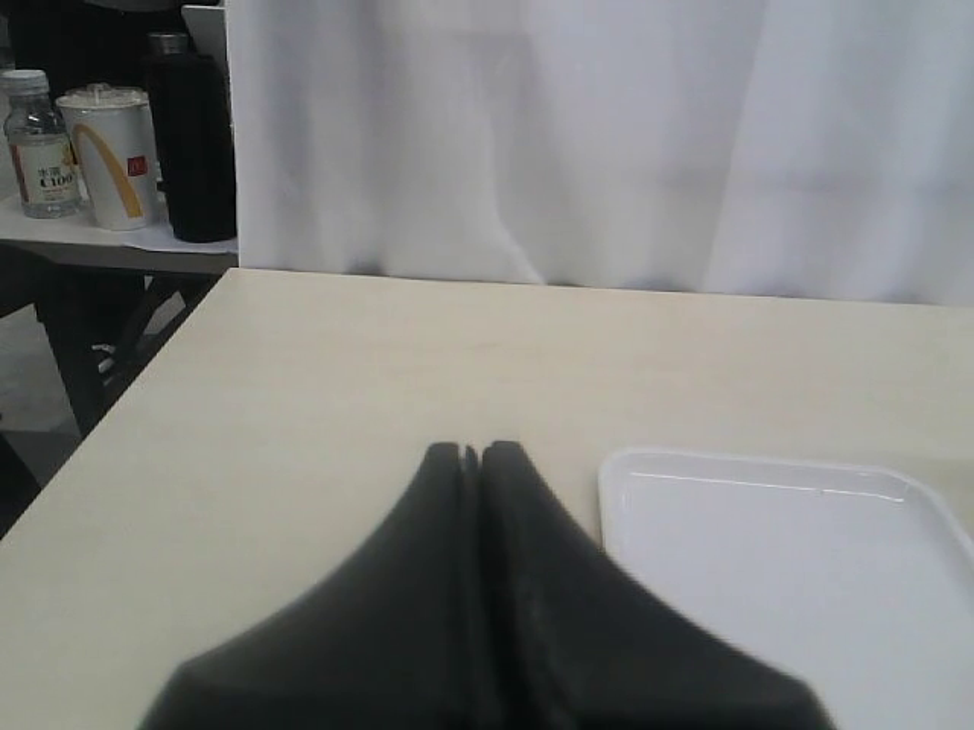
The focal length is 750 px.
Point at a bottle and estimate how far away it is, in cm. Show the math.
Pixel: (38, 145)
Edge pixels: (22, 69), (56, 218)
Apparent size = sqrt((56 - 22)^2 + (218 - 69)^2) = 153 px
Actual size: about 16.0 cm
Distance from the camera = focal length * actual size / apparent size = 750 * 16.0 / 153 = 78.4 cm
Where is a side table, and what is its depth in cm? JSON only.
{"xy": [107, 245], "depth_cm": 77.9}
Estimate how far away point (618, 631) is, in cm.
6.6
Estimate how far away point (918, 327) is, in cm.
64.7
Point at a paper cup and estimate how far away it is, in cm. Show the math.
Pixel: (114, 152)
Edge pixels: (98, 86), (141, 227)
Apparent size = sqrt((141 - 98)^2 + (227 - 86)^2) = 147 px
Actual size: about 15.0 cm
Distance from the camera = focal length * actual size / apparent size = 750 * 15.0 / 147 = 76.5 cm
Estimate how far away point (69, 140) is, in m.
0.819
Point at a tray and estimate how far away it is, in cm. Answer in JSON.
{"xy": [792, 564], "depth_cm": 39.2}
